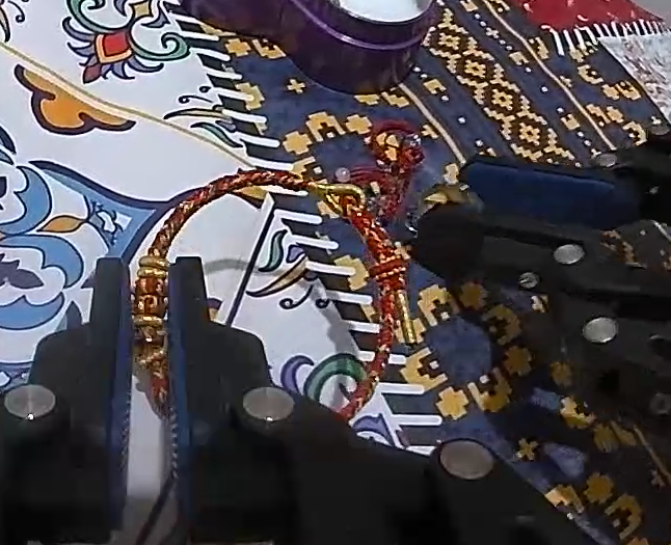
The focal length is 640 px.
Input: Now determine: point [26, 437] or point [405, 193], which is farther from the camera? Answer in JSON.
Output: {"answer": "point [405, 193]"}
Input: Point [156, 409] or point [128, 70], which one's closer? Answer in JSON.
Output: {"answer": "point [156, 409]"}
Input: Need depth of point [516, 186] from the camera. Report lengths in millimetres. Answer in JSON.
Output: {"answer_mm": 194}
